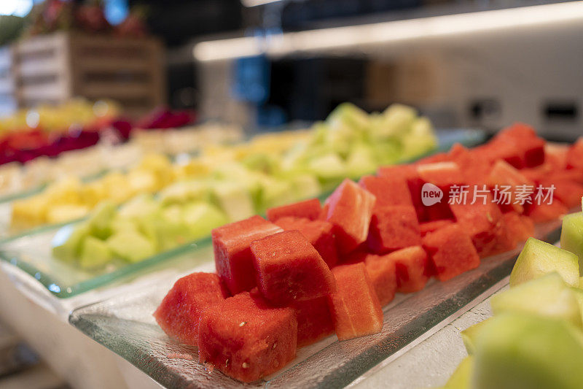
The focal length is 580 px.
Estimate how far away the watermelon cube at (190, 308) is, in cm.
21.1
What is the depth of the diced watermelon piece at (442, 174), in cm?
26.8
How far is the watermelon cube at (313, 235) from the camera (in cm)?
21.9
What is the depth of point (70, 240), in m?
0.311
